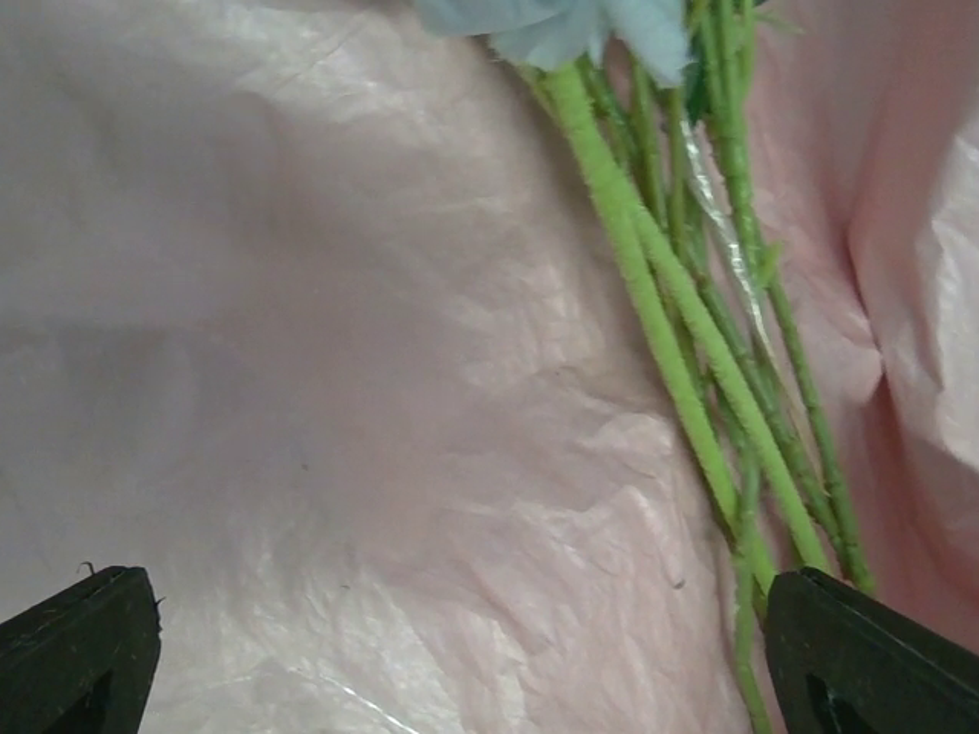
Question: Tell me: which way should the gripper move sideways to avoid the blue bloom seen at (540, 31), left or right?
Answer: left

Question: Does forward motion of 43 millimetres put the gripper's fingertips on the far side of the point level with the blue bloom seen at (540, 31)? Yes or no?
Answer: no

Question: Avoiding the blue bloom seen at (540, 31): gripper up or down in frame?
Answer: down

